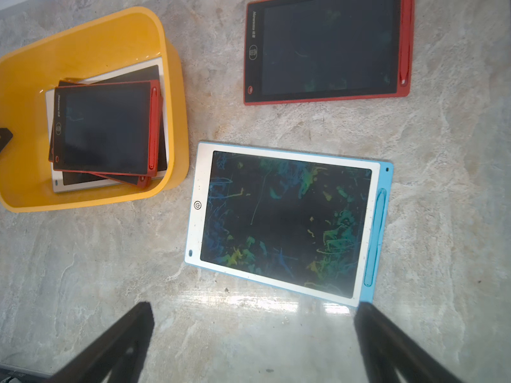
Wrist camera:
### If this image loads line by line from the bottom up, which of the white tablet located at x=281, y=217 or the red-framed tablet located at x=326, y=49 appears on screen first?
the white tablet

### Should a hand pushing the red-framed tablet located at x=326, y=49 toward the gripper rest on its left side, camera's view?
no

